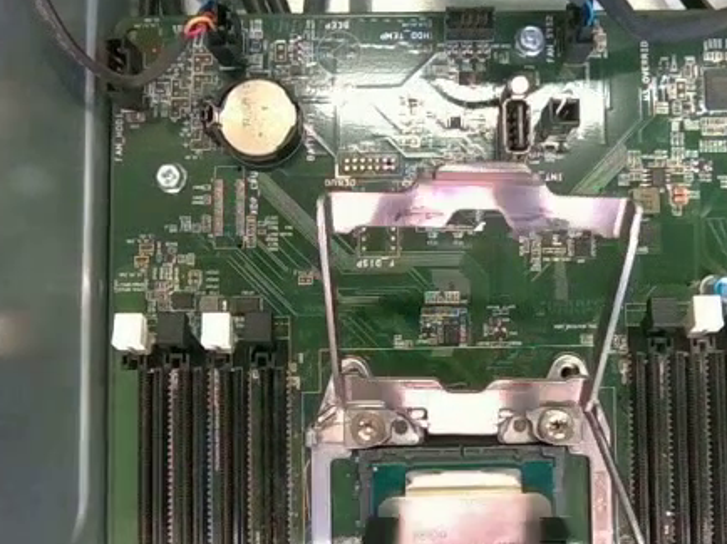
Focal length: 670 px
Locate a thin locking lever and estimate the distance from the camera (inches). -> (x=632, y=523), 6.3 inches
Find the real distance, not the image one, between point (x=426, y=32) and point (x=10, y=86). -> 3.9 inches
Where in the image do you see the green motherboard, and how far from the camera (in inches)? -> (x=449, y=305), 6.7 inches
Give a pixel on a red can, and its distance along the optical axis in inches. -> Red can not visible
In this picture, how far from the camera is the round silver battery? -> 6.8 inches
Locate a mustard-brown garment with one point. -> Not found
